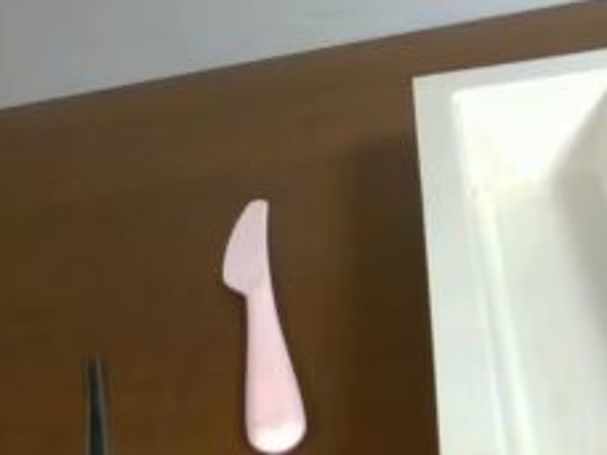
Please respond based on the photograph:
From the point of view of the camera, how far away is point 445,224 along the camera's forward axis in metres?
0.309

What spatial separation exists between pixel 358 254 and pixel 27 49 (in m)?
0.331

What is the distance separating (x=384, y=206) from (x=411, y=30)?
201 mm

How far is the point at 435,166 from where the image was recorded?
342 millimetres

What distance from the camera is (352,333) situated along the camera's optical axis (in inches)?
13.91

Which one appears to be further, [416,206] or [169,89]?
[169,89]

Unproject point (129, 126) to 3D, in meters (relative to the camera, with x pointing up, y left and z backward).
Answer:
(0.065, 0.114, -0.555)

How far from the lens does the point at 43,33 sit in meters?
0.594

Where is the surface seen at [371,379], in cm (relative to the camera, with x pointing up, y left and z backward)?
(-5.8, -2.5, -33.0)

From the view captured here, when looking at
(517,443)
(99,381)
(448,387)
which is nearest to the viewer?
(448,387)

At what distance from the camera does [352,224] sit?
1.364 ft

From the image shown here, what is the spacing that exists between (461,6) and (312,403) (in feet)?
1.105

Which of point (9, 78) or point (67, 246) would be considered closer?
point (67, 246)

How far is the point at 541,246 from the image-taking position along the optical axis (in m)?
0.375

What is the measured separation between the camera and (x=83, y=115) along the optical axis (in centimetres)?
58.3

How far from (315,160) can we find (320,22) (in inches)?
5.81

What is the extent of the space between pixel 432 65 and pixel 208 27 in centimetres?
15.4

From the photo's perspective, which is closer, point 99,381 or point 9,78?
point 99,381

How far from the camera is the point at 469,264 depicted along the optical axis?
29.0 cm

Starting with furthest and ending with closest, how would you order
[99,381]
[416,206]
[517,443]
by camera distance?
[416,206] → [99,381] → [517,443]

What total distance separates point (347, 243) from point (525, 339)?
0.102 m

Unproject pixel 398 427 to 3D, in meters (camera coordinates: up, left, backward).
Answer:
(-0.071, -0.033, -0.309)

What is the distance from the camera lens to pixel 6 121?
0.606 meters
